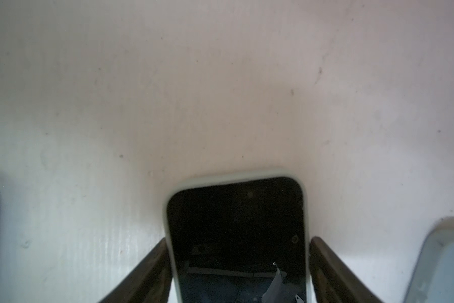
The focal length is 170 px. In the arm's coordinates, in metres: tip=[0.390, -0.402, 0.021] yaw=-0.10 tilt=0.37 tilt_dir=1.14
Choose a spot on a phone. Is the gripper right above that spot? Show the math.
Phone: pixel (237, 238)
Where the gripper would land: (241, 246)
Gap right in the image ≈ -0.003 m
Gap up in the image ≈ 0.008 m
Image right, in the arm's axes = (cos(yaw), sin(yaw)) = (cos(-0.10), sin(-0.10)) = (0.995, -0.100)
Image up, in the arm's axes = (-sin(yaw), cos(yaw)) = (0.100, 0.995)
Move = gap right × image right + gap up × image up = -0.003 × (0.995, -0.100) + 0.008 × (0.100, 0.995) = (-0.002, 0.008) m
Target = tip + move = (0.390, -0.402) + (-0.002, 0.008) = (0.388, -0.394) m
Distance to move = √((-0.002)² + 0.008²) = 0.008 m
Lined up (within 0.02 m)? 0.008 < 0.02, so yes
